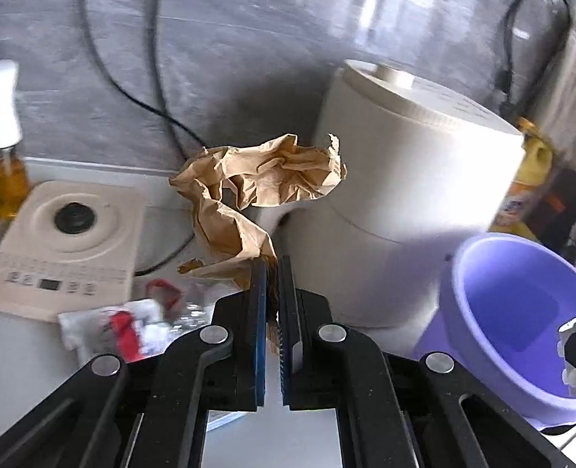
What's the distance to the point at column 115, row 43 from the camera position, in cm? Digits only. 33.1
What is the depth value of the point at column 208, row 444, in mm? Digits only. 248
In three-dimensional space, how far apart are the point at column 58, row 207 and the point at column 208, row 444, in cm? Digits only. 33.1
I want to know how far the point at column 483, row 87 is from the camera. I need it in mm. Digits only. 474
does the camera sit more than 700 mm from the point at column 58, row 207 No
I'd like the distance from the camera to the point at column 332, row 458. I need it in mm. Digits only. 260
